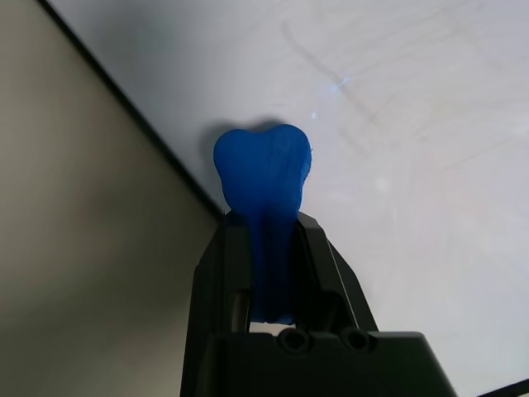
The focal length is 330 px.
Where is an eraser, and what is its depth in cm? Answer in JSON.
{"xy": [262, 178], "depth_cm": 12.0}
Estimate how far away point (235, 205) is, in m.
0.12
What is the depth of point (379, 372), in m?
0.06
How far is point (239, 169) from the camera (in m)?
0.12
